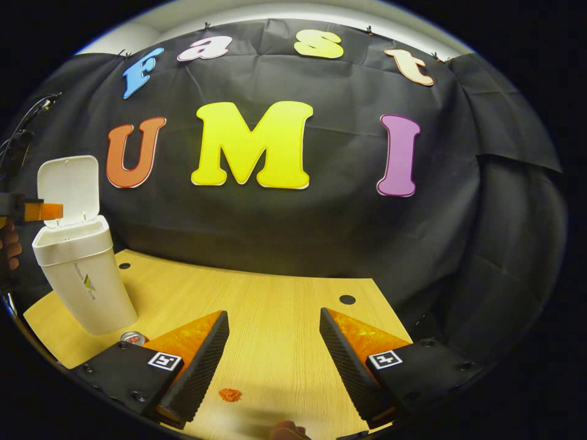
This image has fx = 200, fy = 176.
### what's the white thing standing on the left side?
it's a small white trash bin with its lid open.

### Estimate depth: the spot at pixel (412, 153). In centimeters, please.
approx. 52.1 cm

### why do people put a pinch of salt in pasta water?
it seasons the pasta while it cooks.

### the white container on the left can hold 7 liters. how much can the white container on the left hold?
7 liters

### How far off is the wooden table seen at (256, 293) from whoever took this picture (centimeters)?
approx. 57.1 cm

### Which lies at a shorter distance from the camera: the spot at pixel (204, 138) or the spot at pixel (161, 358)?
the spot at pixel (161, 358)

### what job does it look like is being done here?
putting trash in a bin

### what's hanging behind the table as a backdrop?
a black cloth

